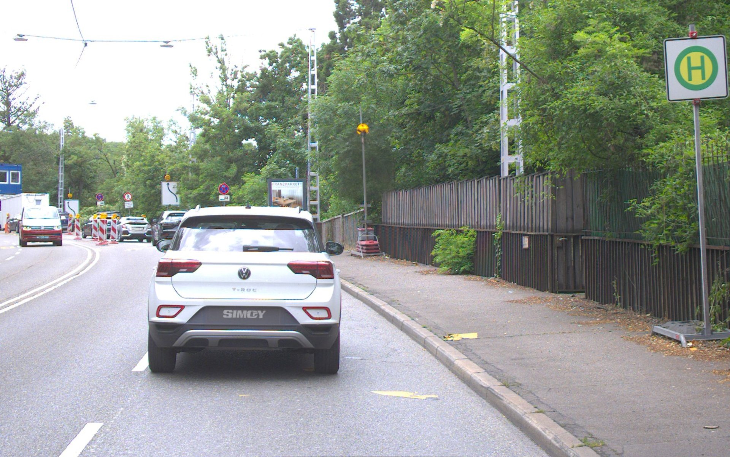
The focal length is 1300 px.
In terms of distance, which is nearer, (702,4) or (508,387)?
(508,387)

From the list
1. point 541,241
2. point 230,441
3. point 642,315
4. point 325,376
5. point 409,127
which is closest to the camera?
point 230,441

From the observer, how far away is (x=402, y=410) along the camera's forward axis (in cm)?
1016

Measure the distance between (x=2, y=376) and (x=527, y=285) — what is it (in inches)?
491

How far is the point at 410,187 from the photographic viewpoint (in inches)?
1582

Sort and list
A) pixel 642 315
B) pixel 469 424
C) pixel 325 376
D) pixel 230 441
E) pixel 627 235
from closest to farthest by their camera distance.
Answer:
pixel 230 441, pixel 469 424, pixel 325 376, pixel 642 315, pixel 627 235

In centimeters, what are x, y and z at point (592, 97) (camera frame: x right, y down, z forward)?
(275, -150, 1558)

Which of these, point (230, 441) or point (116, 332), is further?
point (116, 332)

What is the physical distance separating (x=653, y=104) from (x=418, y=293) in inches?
302

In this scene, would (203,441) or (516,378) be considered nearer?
(203,441)

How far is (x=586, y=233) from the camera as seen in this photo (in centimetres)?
2064

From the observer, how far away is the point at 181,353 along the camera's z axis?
36.4ft

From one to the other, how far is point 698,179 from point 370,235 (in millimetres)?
29891

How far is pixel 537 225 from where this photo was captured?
22502 millimetres

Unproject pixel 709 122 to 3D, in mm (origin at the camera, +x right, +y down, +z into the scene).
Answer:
(4056, -1180, 15247)

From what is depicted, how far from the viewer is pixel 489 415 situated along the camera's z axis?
32.4ft

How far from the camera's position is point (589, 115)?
1600 centimetres

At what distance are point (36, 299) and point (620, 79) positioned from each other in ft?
38.4

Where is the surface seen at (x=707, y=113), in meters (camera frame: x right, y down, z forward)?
(3.99, -1.27, 15.07)

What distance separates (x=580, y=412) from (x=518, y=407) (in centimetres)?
66

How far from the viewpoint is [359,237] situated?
45.6 m

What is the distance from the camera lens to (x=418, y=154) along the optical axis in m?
39.9

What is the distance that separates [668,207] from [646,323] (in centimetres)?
166
